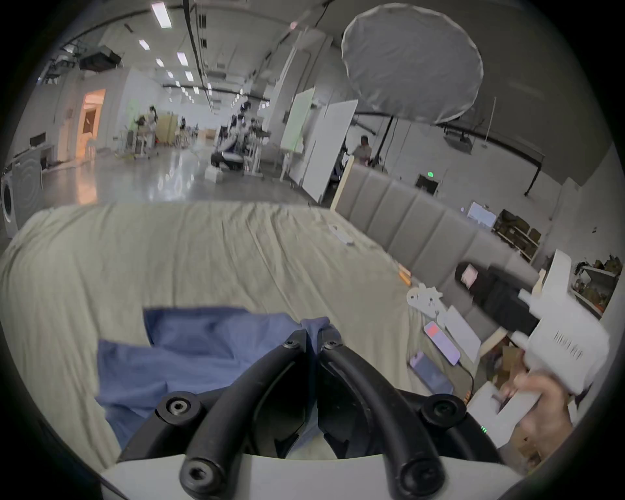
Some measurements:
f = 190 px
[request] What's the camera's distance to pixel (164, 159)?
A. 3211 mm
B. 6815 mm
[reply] A.
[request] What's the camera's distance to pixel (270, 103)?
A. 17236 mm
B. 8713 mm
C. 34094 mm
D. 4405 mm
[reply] D.
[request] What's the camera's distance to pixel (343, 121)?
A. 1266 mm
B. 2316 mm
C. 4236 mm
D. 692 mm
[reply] B.
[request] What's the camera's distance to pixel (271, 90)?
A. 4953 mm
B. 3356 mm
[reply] A.
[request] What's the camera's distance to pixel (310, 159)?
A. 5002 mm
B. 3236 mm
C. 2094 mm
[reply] B.
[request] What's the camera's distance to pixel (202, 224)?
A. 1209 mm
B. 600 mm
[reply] B.
